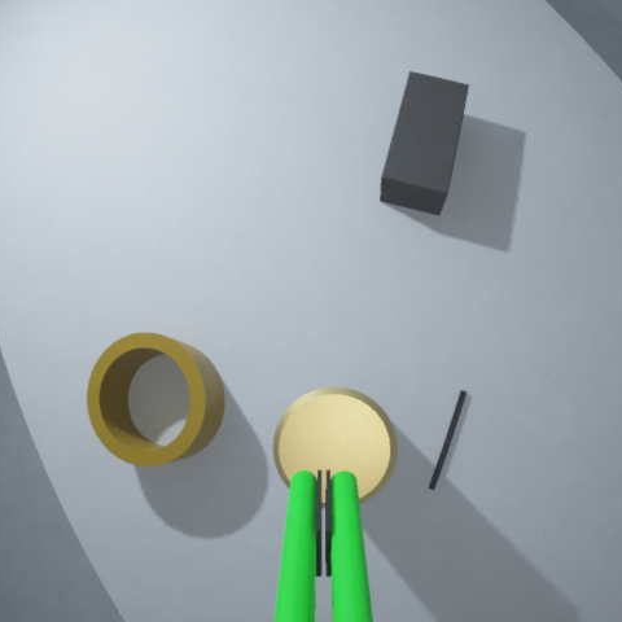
Fingertips to the roll of tape near x=115, y=399: how far? Use cm. Reply in plain English.
The roll of tape near x=115, y=399 is 28.2 cm away.
How far would my fingertips travel in a straight line to get to the driver bit near x=447, y=439? Use cm. Reply in plain English.
23.8 cm, roughly.
Relative to where the hand is now, is the block near x=424, y=144 left or right? Reply in plain English.
Hmm, right.
